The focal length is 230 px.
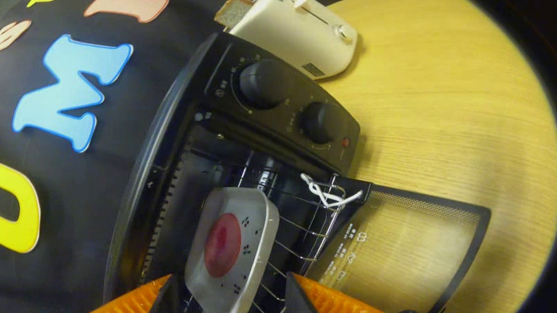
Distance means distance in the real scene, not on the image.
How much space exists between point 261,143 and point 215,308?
16.7 cm

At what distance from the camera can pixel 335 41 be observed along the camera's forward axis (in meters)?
0.263

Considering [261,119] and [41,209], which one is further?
[41,209]

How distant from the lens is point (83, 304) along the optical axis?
345 mm

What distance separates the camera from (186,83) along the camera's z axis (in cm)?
12.1

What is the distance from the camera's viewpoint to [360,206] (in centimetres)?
16.7

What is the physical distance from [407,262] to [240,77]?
0.648ft

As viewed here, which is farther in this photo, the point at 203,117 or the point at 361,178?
the point at 361,178

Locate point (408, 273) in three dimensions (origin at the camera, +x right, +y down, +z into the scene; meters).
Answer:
(0.110, 0.096, 0.136)

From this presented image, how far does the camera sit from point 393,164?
20.2cm

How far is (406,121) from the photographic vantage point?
210mm

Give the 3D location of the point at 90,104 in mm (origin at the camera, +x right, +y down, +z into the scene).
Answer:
(-468, -183, 430)

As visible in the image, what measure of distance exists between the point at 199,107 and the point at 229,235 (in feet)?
0.476

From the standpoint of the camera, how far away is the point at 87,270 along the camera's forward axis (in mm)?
386

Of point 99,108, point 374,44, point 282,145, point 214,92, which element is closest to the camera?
point 214,92

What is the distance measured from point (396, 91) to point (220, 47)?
7.99 inches

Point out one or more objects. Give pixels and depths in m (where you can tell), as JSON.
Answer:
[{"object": "white plate", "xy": [231, 252], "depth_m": 0.188}, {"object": "toaster", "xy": [301, 28], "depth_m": 0.238}, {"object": "oven", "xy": [228, 161]}, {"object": "rack", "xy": [301, 223]}, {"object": "table", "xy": [464, 106]}]

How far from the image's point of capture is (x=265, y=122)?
0.152m
